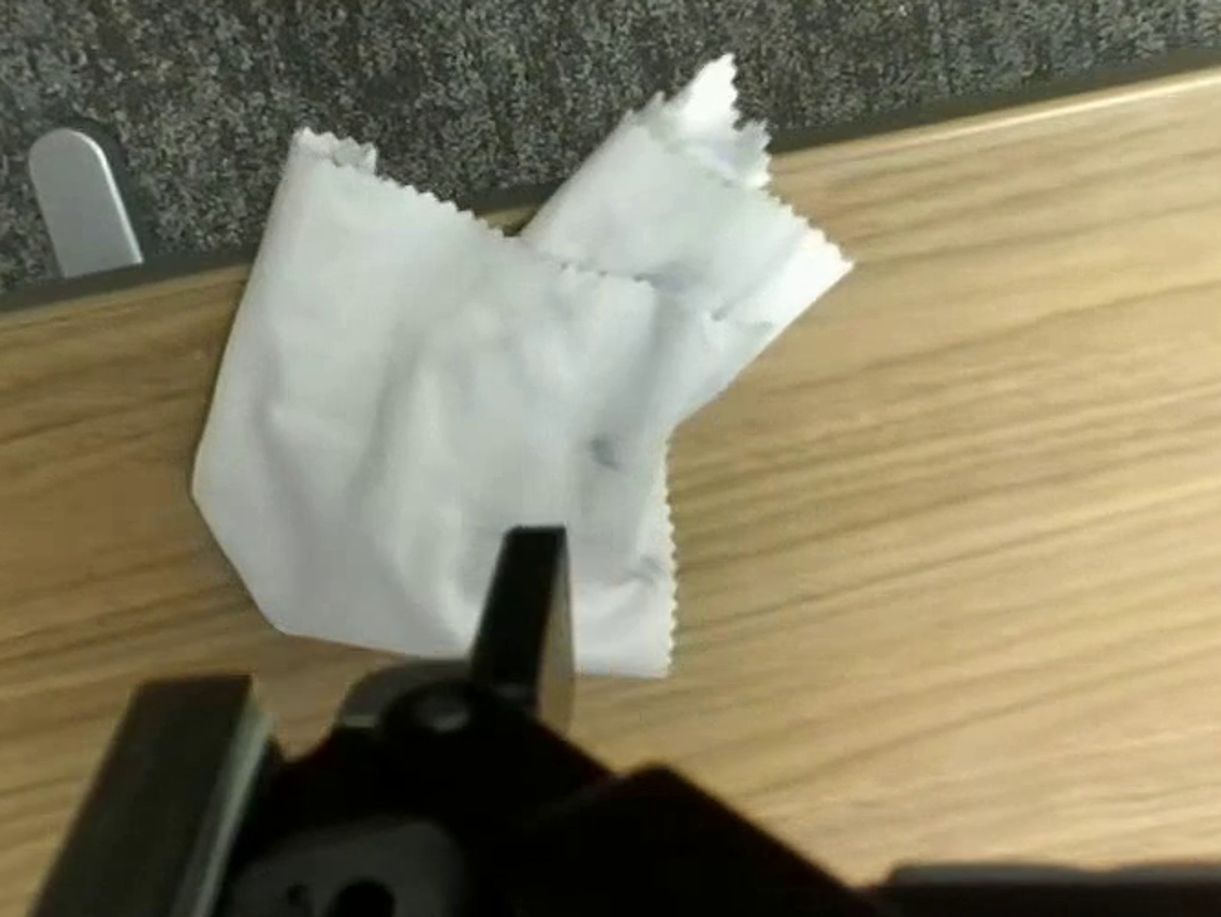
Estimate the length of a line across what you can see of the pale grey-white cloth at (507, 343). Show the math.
Real size: about 9.0 cm
Edges: (256, 261), (702, 407)
Apparent size = sqrt((702 - 256)^2 + (407 - 261)^2) = 469 px
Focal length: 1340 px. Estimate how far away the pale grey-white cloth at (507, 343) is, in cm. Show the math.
Depth = focal length * real size / apparent size = 1340 * 9.0 / 469 = 25.7 cm
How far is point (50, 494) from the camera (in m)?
0.28
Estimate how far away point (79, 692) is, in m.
0.29
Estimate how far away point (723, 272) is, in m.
0.26
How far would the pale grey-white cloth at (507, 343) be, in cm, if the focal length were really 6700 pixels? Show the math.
Depth = focal length * real size / apparent size = 6700 * 9.0 / 469 = 128.6 cm
